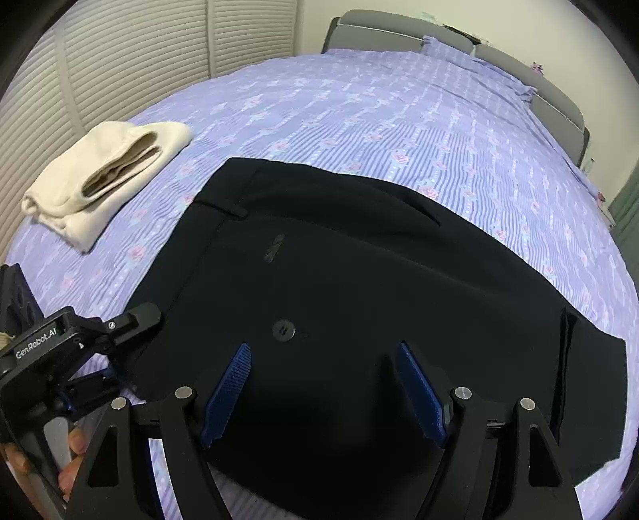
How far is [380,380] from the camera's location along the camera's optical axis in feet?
0.470

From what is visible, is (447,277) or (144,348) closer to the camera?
(144,348)

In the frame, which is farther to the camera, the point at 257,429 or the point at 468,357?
the point at 468,357

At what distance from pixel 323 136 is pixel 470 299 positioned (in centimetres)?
28.3

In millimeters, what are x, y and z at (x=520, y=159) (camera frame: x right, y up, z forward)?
(454, 265, 382)

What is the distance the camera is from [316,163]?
0.274 meters

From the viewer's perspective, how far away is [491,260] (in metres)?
0.196

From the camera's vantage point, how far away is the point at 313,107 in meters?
0.374

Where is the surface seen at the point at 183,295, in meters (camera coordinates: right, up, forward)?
(-0.103, -0.016, 0.161)

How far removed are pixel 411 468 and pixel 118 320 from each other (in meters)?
0.205

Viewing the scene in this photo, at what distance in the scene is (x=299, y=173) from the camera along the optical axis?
209 mm

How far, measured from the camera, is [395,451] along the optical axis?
0.386ft

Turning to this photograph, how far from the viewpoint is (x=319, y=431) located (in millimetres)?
124

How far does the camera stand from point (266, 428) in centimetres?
12.3

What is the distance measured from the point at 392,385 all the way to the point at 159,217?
0.276 m

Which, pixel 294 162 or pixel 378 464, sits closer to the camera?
pixel 378 464

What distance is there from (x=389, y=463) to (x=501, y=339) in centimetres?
13.4

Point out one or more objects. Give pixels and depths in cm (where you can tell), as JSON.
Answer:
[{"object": "grey headboard", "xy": [459, 43]}, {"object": "purple striped bedsheet", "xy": [380, 112], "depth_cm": 38.6}, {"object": "button", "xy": [284, 331], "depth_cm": 15.9}, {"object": "folded cream garment", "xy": [107, 176]}]
